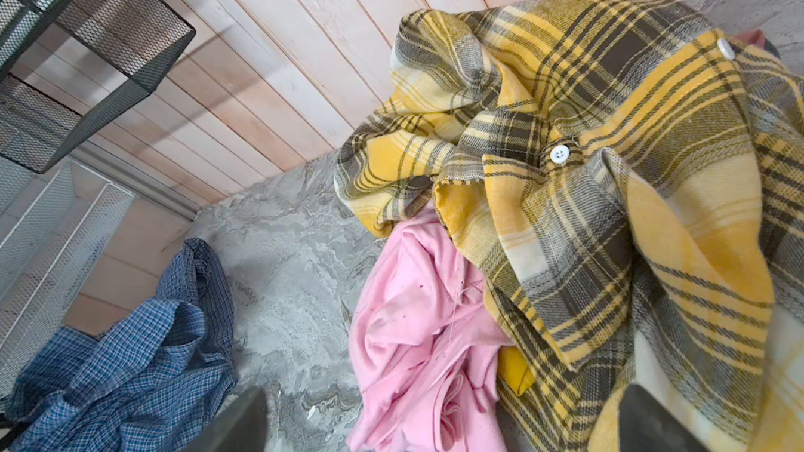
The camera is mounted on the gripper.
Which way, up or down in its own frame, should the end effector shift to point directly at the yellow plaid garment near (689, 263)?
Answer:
Down.
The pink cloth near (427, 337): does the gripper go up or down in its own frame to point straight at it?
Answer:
Down.
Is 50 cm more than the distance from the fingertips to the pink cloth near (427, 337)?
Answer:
Yes.
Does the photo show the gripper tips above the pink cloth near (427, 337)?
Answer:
No.
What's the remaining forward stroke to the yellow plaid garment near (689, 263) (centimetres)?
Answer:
7.8 cm.
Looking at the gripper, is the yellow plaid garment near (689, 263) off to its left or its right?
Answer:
Right.
